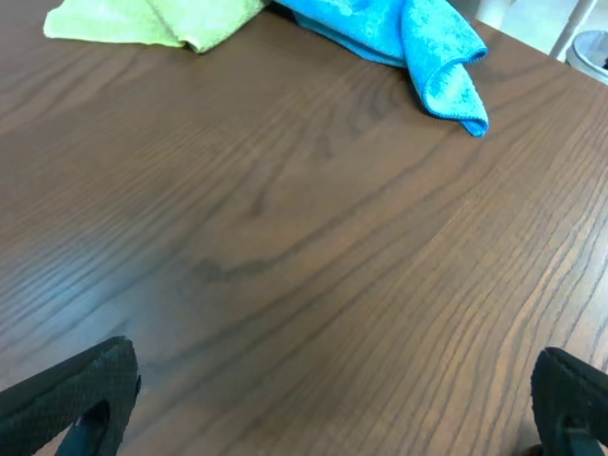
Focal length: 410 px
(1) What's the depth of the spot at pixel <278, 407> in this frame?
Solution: 214 mm
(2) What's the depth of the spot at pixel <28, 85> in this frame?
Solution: 343 mm
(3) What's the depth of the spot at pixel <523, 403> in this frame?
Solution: 216 mm
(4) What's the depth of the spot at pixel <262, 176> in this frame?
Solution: 299 mm
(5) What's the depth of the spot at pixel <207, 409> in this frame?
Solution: 212 mm
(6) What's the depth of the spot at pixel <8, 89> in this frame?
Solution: 340 mm
